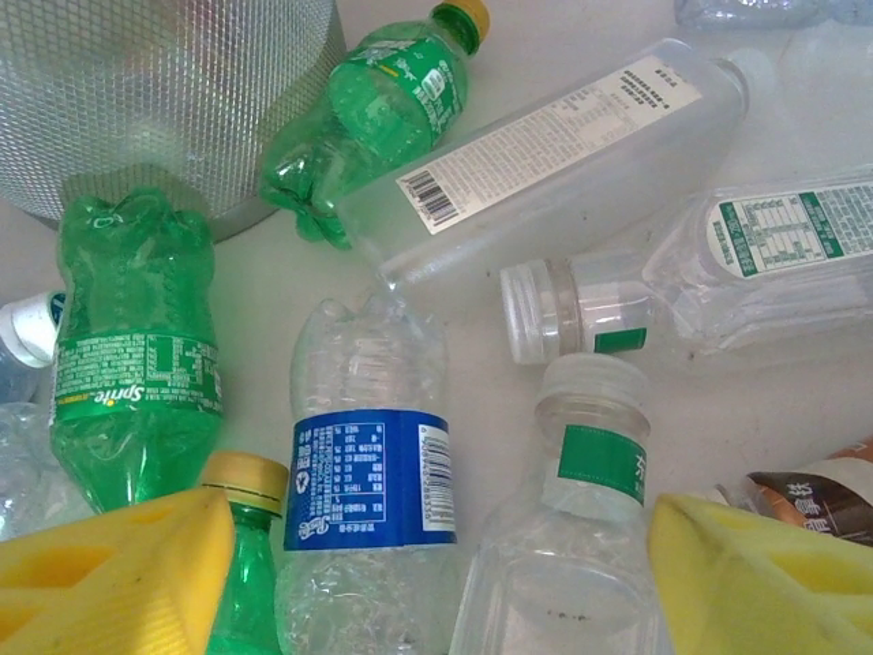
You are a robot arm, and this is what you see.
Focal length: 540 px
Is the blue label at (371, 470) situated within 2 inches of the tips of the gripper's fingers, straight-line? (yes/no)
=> no
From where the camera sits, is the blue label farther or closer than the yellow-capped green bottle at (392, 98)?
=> closer
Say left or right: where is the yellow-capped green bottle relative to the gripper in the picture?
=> left
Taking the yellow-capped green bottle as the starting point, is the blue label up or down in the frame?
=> down
